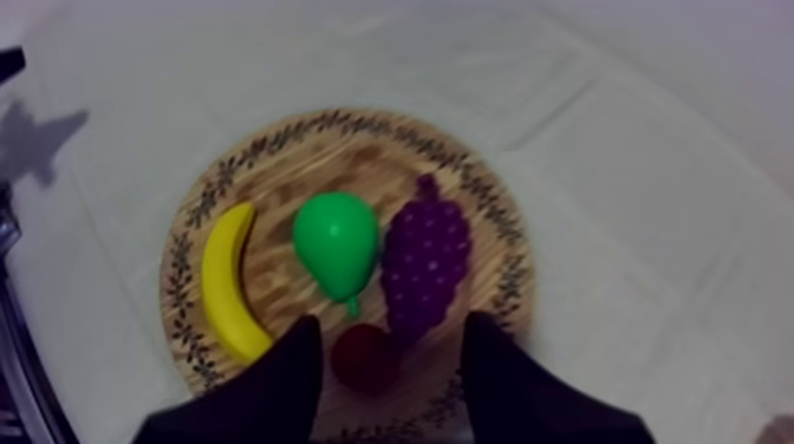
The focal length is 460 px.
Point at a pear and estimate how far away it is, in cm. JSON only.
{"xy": [337, 242], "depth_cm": 31.5}
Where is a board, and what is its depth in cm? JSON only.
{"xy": [272, 160], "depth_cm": 39.5}
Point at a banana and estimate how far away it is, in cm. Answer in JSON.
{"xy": [227, 295], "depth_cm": 31.2}
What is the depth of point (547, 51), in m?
0.468
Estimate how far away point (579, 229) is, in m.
0.378
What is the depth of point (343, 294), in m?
0.327
